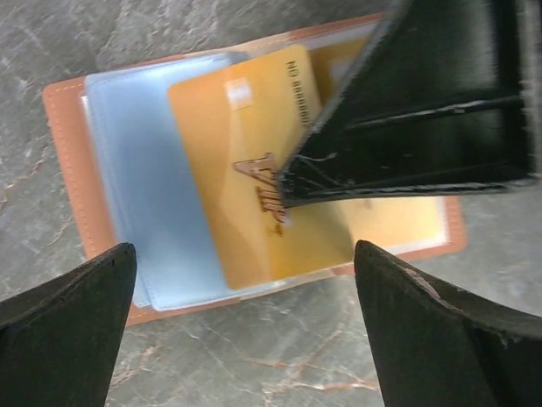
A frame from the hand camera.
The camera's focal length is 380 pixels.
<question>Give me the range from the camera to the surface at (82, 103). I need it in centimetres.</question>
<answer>14.7cm.</answer>
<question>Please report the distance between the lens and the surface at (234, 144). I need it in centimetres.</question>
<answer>14.4cm.</answer>
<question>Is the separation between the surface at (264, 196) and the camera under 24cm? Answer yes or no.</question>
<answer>Yes.</answer>
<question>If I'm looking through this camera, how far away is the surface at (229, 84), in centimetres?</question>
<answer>14.1cm.</answer>
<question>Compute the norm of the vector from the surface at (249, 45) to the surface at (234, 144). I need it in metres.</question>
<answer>0.044m.</answer>
